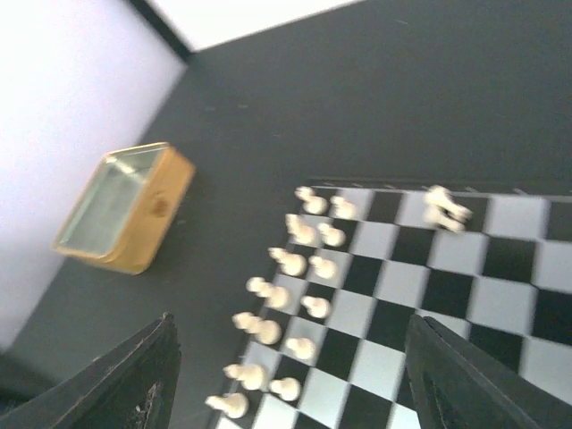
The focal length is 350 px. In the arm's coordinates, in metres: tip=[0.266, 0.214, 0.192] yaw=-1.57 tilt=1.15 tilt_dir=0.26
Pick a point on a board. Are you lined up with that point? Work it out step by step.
Board: at (493, 281)
Going straight down, the gripper lands at: (434, 411)
Offset right in the image ~ 0.057 m
Offset up in the image ~ 0.070 m
Image right, in the arm's axes = (cos(yaw), sin(yaw)) = (cos(-1.57), sin(-1.57)) = (0.001, -1.000)
Image up, in the arm's axes = (-sin(yaw), cos(yaw)) = (1.000, 0.001)
Move = offset right * image right + offset up * image up = 0.057 * (0.001, -1.000) + 0.070 * (1.000, 0.001) = (0.070, -0.057) m
New position = tip + move = (0.266, 0.214) + (0.070, -0.057) = (0.336, 0.157) m
Distance to move = sqrt(0.070**2 + (-0.057)**2) = 0.090 m
Lined up (within 0.02 m)? 0.090 >= 0.02, so no
